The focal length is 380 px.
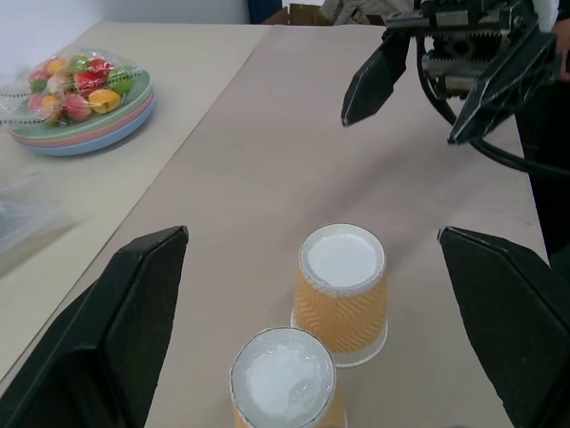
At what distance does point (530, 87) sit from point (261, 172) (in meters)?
0.28

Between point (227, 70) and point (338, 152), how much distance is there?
0.29 metres

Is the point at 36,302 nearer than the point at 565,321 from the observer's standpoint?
No

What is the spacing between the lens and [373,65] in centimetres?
22.3

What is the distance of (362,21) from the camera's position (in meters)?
1.13

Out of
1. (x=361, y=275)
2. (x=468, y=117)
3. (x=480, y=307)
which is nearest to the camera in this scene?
(x=480, y=307)

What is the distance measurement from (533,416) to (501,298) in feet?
0.07

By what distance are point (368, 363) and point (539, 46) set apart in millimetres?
205

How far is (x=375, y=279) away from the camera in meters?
0.20

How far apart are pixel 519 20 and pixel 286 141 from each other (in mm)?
294

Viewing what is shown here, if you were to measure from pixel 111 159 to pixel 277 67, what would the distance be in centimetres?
29.8

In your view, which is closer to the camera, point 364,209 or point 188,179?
point 364,209

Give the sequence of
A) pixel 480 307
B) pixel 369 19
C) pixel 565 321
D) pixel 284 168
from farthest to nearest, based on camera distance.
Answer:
pixel 369 19 > pixel 284 168 > pixel 480 307 > pixel 565 321

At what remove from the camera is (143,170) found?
0.44 metres

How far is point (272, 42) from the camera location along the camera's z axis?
673mm

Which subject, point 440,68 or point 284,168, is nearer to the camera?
point 440,68

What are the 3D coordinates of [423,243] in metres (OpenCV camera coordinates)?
(0.120, 0.026, 0.325)

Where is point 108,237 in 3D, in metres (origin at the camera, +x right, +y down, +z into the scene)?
(-0.175, 0.024, 0.367)

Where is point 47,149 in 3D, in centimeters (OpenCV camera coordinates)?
(-28.6, -7.8, 44.4)

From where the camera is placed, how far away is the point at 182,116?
20.17 inches

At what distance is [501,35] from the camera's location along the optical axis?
0.606ft

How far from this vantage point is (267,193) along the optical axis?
390mm

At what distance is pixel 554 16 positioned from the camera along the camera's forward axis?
0.600ft
